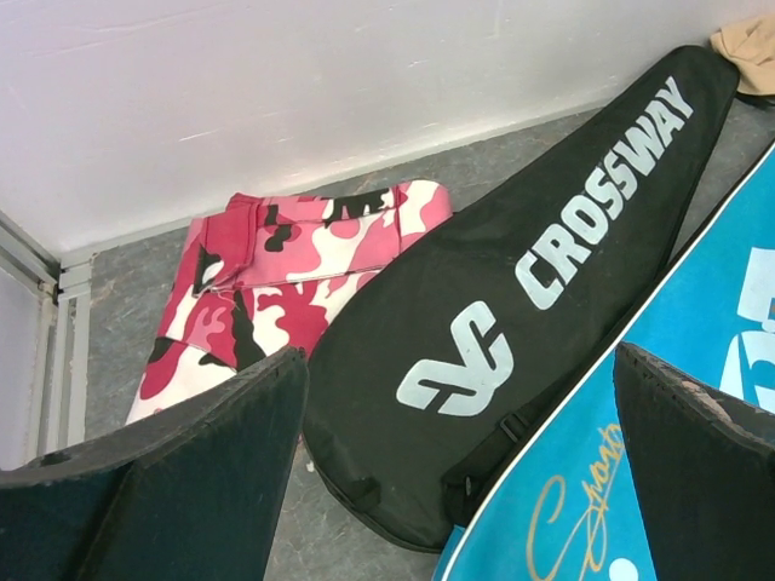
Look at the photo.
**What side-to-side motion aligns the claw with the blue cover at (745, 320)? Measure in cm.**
24.1 centimetres to the right

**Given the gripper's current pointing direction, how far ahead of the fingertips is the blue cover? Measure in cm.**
18.2 centimetres

